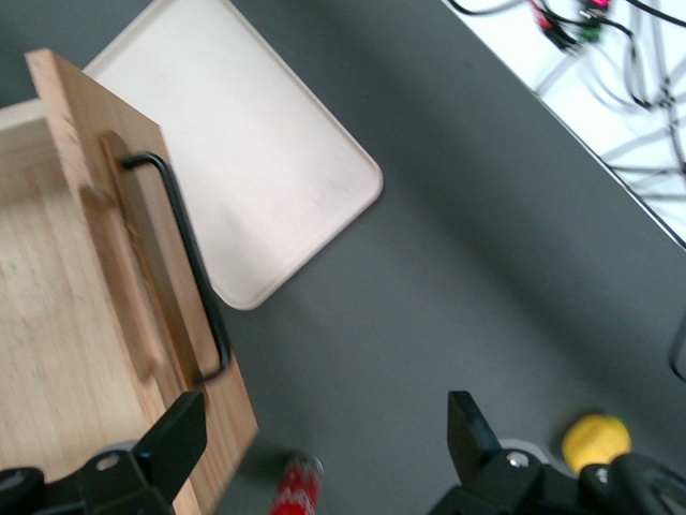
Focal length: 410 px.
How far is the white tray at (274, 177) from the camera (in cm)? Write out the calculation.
Actual size: about 39.0 cm
Edge pixels: (121, 34), (317, 251)
Size in pixels = sqrt((317 - 121)^2 + (251 - 34)^2) = 292 px
Distance from the camera = focal length * actual size / size in pixels = 410 * 39.0 / 292 = 54.8 cm
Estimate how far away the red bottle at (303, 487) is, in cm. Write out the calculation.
Actual size: about 4.5 cm
Edge pixels: (281, 483), (317, 490)
Size in pixels = sqrt((317 - 281)^2 + (490 - 483)^2) = 37 px
Distance from the camera = focal length * actual size / size in pixels = 410 * 4.5 / 37 = 49.9 cm
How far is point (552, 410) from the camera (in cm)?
55.2
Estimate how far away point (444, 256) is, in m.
0.549
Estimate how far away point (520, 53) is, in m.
0.536
